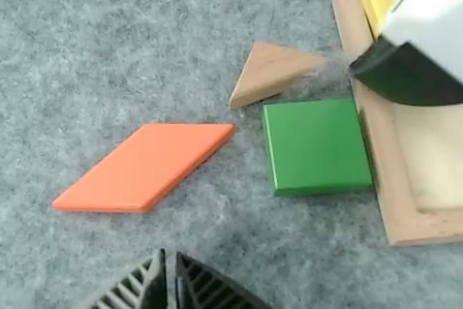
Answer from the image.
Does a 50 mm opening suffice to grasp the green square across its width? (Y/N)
Y

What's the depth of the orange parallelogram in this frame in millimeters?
157 mm

